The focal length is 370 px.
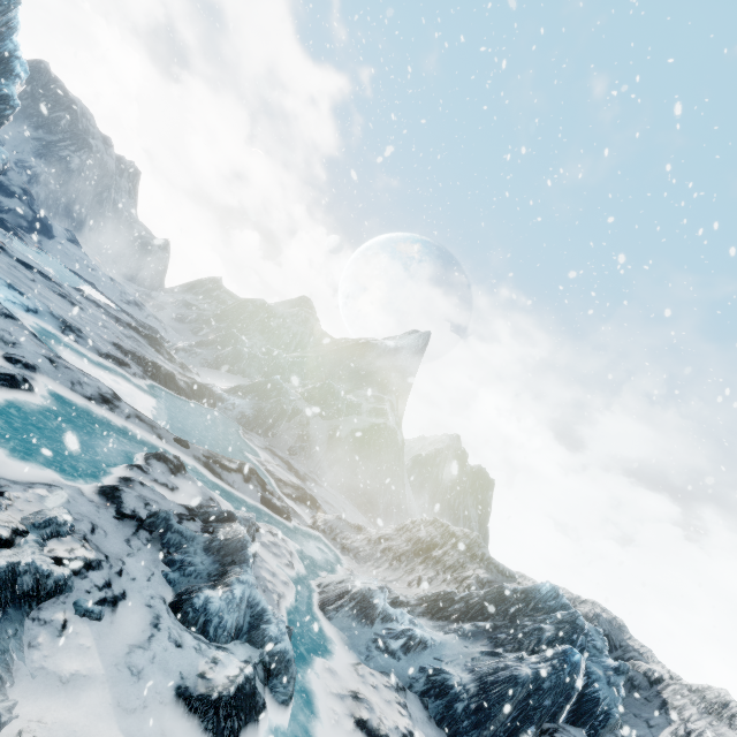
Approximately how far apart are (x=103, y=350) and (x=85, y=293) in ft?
65.1

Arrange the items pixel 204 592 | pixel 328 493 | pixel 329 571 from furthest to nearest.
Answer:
1. pixel 328 493
2. pixel 329 571
3. pixel 204 592

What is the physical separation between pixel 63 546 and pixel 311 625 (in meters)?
7.49

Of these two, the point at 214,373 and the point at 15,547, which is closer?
the point at 15,547

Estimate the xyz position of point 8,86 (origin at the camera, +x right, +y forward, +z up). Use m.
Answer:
(-27.86, 28.53, 21.80)

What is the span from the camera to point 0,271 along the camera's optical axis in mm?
20312

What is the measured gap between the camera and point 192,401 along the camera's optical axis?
94.1 feet

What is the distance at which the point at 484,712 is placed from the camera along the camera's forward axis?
1031 centimetres

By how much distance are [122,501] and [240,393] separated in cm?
3163

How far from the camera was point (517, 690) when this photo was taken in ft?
35.1

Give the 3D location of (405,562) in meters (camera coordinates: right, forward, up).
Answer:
(1.99, 19.64, -10.34)

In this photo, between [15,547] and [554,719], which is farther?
[554,719]

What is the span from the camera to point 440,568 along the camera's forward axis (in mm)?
19062

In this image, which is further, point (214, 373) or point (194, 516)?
point (214, 373)

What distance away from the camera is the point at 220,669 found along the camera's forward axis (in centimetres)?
595

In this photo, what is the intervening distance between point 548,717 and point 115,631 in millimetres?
11940

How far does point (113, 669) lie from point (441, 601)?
12.7 meters

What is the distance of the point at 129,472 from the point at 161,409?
1134 cm

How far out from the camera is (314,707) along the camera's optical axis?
24.6 feet

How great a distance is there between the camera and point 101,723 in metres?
4.34

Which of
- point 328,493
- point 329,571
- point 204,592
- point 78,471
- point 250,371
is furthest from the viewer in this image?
point 250,371

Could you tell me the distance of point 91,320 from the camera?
87.5 feet

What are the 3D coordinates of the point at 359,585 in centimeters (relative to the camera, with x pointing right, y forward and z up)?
(-28, 1205, -710)
